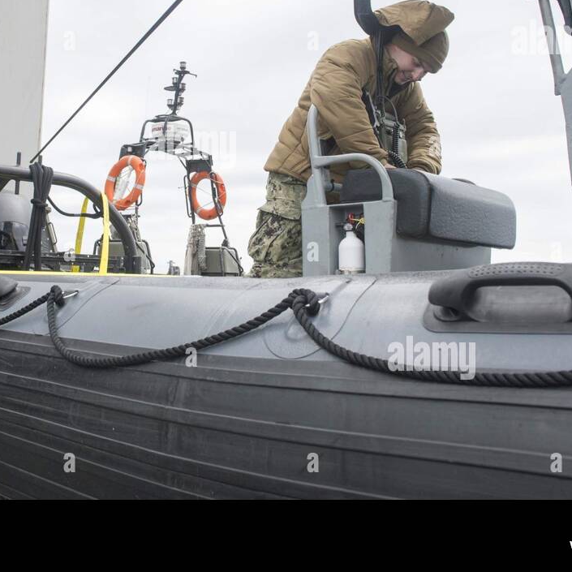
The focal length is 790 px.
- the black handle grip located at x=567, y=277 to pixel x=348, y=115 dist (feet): 4.1
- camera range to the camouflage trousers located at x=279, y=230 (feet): 8.7
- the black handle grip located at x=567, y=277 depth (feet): 3.9
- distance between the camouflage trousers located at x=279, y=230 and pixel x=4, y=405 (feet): 3.9
